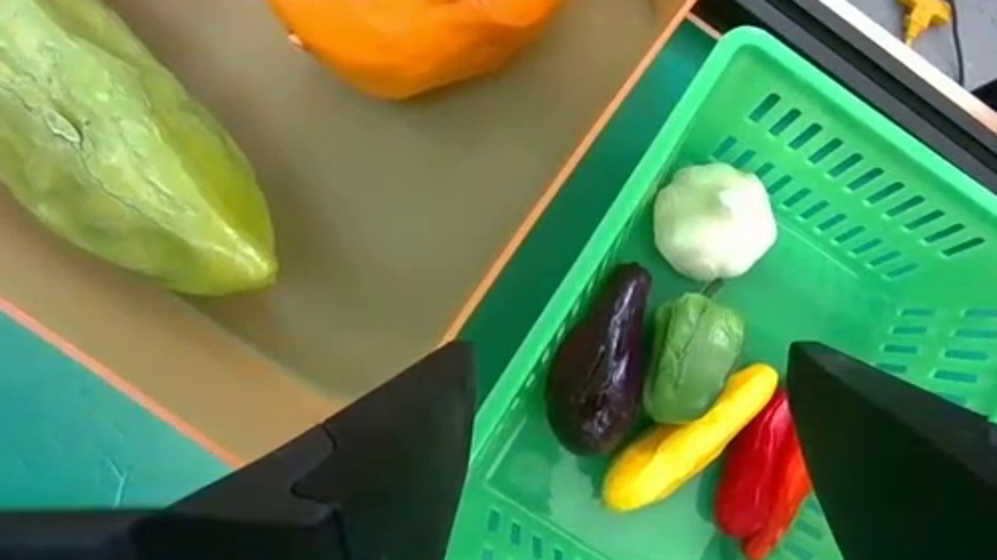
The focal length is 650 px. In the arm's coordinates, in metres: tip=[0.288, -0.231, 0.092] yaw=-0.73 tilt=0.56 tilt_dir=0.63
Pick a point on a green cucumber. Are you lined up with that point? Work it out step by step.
Green cucumber: pixel (77, 117)
Where the gripper would land: (591, 380)
Error right in the image ≈ -0.121 m
Error up in the image ≈ 0.058 m
Image right, in the arm's axes = (cos(yaw), sin(yaw)) = (cos(-0.73), sin(-0.73)) = (0.745, -0.667)
Image up, in the arm's axes = (-sin(yaw), cos(yaw)) = (0.667, 0.745)
Move = error right · image right + error up · image up = -0.121 · (0.745, -0.667) + 0.058 · (0.667, 0.745) = (-0.051, 0.124) m
New position = tip + move = (0.288, -0.231) + (-0.051, 0.124) = (0.237, -0.107) m
Distance to move = √((-0.051)² + 0.124²) = 0.134 m
Lined up (within 0.02 m)? 0.134 ≥ 0.02, so no
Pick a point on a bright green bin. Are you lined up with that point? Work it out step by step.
Bright green bin: pixel (907, 273)
Where the gripper would land: (591, 380)
Error right in the image ≈ 0.102 m
Error up in the image ≈ 0.035 m
Image right, in the arm's axes = (cos(yaw), sin(yaw)) = (cos(-0.73), sin(-0.73)) = (0.745, -0.667)
Image up, in the arm's axes = (-sin(yaw), cos(yaw)) = (0.667, 0.745)
Move = error right · image right + error up · image up = 0.102 · (0.745, -0.667) + 0.035 · (0.667, 0.745) = (0.099, -0.042) m
New position = tip + move = (0.288, -0.231) + (0.099, -0.042) = (0.387, -0.273) m
Distance to move = √(0.099² + (-0.042)²) = 0.108 m
Lined up (within 0.02 m)? 0.108 ≥ 0.02, so no
